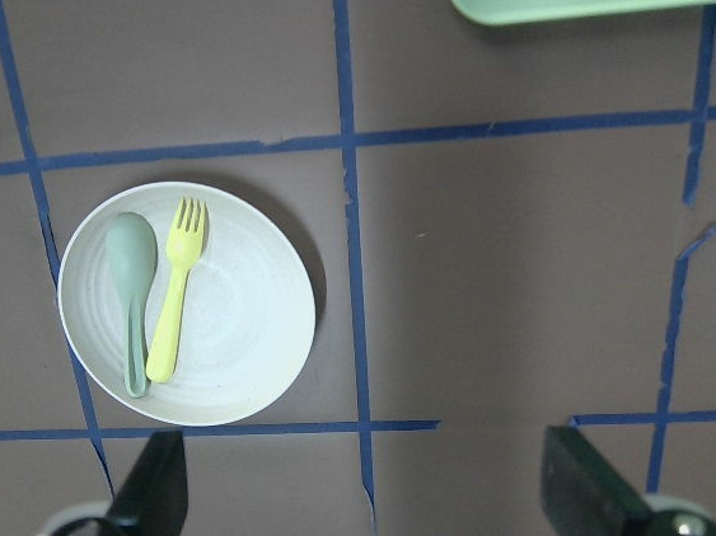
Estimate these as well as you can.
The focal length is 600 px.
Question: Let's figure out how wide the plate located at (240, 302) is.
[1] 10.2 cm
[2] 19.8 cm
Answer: 2

